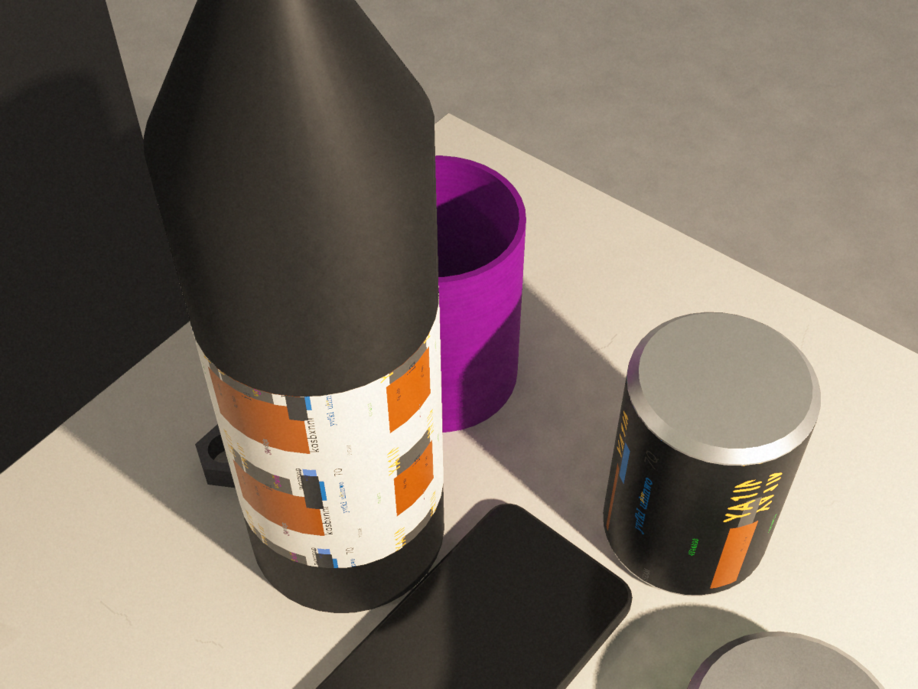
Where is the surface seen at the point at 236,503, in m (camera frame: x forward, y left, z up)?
(0.542, 0.103, -0.073)

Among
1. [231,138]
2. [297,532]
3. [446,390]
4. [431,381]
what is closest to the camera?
[231,138]

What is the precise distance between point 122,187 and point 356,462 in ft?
2.307

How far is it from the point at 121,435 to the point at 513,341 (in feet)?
0.640

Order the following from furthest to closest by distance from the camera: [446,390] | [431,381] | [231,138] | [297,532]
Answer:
[446,390] > [297,532] > [431,381] > [231,138]

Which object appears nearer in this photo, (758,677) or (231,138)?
(231,138)

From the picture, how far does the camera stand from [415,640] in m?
0.490

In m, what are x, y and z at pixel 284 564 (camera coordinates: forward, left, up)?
(0.486, 0.072, -0.091)

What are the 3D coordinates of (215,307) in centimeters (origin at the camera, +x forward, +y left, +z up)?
(36.4, 7.6, 1.2)

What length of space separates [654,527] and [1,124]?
65.8 centimetres

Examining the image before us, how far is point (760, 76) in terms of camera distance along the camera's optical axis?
2.017 m

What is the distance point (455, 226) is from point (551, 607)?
0.186m

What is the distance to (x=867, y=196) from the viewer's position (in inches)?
71.89

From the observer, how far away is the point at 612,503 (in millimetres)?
504

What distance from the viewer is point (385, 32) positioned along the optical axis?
2101 mm

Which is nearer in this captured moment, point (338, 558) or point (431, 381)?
point (431, 381)

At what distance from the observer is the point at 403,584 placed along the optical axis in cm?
50.5

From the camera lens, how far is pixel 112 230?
1064 millimetres

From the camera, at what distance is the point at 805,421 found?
437 mm

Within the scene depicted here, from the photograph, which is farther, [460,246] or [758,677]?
[460,246]

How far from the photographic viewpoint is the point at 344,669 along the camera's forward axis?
482 mm

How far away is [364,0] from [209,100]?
1.934m

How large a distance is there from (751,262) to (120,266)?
0.987 m
